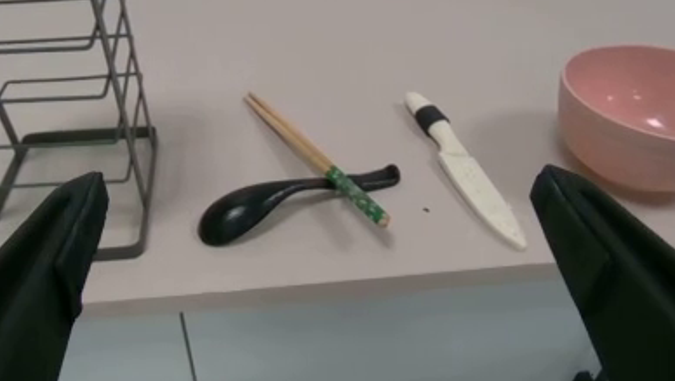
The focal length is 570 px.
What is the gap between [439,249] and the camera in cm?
41.2

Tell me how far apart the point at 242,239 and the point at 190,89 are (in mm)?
226

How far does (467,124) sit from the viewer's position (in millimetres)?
541

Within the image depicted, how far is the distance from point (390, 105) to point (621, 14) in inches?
15.48

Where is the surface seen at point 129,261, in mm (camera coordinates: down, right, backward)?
(50, -147, -385)

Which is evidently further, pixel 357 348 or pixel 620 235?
pixel 357 348

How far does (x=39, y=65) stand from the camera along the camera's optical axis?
59.4 cm

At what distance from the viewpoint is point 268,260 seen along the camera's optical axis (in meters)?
0.394

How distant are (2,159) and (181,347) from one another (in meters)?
0.227

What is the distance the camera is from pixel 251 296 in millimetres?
375

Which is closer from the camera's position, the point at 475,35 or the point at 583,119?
the point at 583,119

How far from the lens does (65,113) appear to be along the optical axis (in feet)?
1.707

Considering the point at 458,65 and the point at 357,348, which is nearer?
the point at 357,348

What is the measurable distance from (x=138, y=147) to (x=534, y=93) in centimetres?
38.9

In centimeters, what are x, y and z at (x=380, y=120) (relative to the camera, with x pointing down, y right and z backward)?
(-6.4, 3.7, -53.8)

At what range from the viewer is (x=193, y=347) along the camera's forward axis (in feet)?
1.362

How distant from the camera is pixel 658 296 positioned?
0.094 m

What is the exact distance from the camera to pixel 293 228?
1.377 feet

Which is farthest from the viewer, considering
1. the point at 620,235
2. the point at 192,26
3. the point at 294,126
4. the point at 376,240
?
the point at 192,26

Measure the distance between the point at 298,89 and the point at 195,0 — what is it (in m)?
0.268

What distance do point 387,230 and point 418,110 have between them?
0.154 metres

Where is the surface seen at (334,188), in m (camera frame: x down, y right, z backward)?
(-0.001, -0.004, -0.440)

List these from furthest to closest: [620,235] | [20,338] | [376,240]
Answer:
1. [376,240]
2. [620,235]
3. [20,338]
